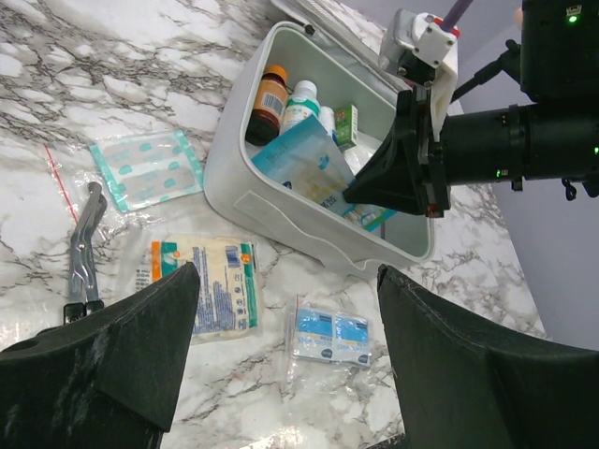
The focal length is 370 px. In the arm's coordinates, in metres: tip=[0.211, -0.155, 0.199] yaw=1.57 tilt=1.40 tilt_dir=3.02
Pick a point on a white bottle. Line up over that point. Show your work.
White bottle: pixel (302, 105)
Spot straight below the gripper: (156, 344)
Offset right in the image ≈ 0.102 m
Offset up in the image ≈ 0.269 m
Image right, in the arm's axes = (cos(yaw), sin(yaw)) = (cos(1.57), sin(1.57)) = (0.001, 1.000)
Image up, in the arm's axes = (-sin(yaw), cos(yaw)) = (-1.000, 0.001)
Move = offset right * image right + offset up * image up = 0.102 * (0.001, 1.000) + 0.269 * (-1.000, 0.001) = (-0.269, 0.102) m
New position = tip + move = (0.211, -0.155) + (-0.269, 0.102) = (-0.058, -0.053) m
Distance to move = sqrt((-0.269)^2 + 0.102^2) = 0.288 m
Lined up to begin with (within 0.02 m)? 0.288 >= 0.02, so no
